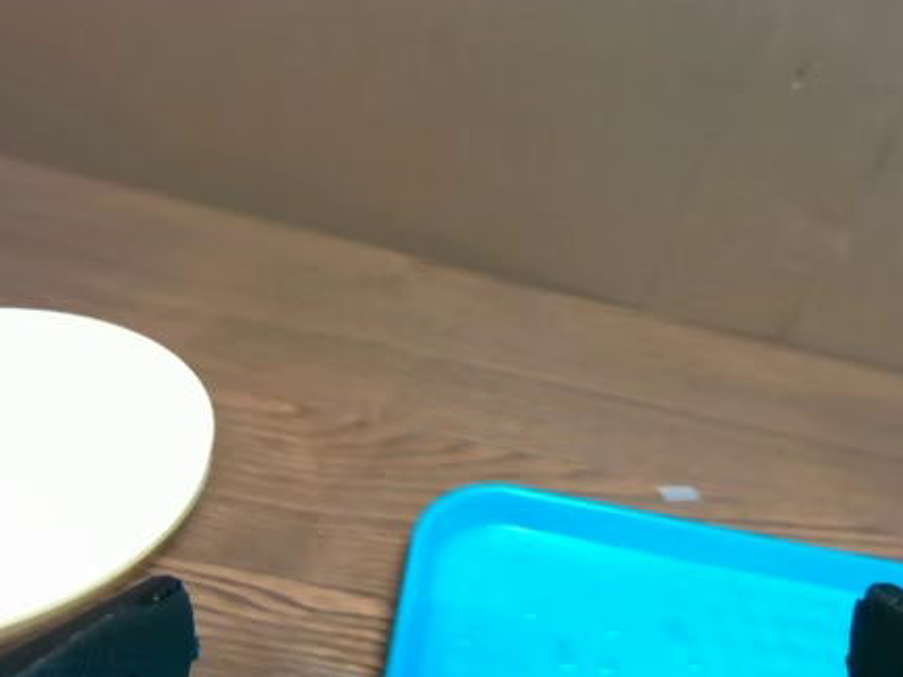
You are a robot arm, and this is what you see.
How much left-right adjustment before the fingers are lined up with the tray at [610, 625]? I need it in mm. Roughly is fine. Positive means right.
+41
Give the vertical distance between the gripper's pointing direction and the tray in the hand-mounted camera view. I need it in mm. Roughly is fine. Positive means down.
+167
Ignoring left-right and up-down, how far ahead of the fingers along the gripper's axis is the tray? I need it in mm. Roughly is fine.
157
